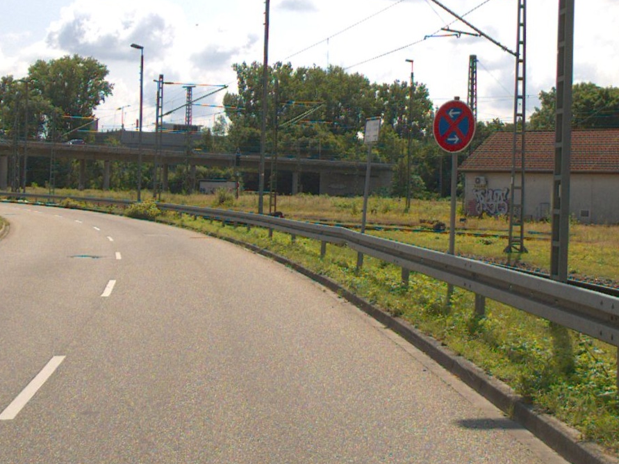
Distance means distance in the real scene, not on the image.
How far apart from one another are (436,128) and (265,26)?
30.8m

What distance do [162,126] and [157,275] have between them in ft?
135

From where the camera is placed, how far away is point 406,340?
12.1 meters

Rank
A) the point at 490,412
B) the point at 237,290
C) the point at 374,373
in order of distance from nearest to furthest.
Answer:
the point at 490,412 < the point at 374,373 < the point at 237,290

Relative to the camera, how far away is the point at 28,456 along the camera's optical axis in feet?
22.0

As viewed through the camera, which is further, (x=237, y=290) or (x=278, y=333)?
(x=237, y=290)

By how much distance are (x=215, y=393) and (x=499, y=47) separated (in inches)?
995

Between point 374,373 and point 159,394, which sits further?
point 374,373

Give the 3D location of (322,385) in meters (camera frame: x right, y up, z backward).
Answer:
(0.10, -1.20, -9.23)

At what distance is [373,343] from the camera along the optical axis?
11765 mm

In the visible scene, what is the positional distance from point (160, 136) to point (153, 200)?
14.1 feet

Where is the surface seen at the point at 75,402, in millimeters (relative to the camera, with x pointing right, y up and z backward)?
(-1752, -1213, -8390)

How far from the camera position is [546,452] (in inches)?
273

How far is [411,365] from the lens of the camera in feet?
33.8

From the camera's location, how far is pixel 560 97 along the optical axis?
46.7ft

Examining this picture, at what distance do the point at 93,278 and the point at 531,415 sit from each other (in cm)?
1361

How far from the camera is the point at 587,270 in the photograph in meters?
26.2

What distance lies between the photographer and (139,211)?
2279 inches

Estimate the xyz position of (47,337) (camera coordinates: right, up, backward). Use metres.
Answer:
(-2.83, -1.09, -12.11)

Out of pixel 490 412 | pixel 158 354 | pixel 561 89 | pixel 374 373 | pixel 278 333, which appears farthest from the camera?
pixel 561 89

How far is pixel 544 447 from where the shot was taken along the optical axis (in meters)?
7.08

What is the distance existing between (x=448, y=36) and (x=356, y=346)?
22.1 meters

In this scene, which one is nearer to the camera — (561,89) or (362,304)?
(561,89)
